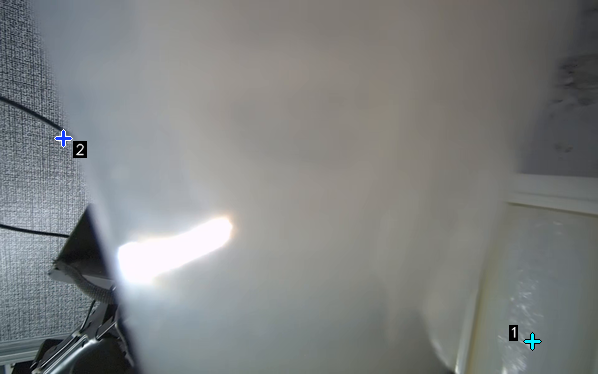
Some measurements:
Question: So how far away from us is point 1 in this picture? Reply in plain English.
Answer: Roughly 13.4 cm from the viewpoint.

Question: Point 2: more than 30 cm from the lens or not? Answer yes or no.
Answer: Yes

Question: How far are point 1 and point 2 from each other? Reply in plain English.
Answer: They're about 80.1 cm apart.

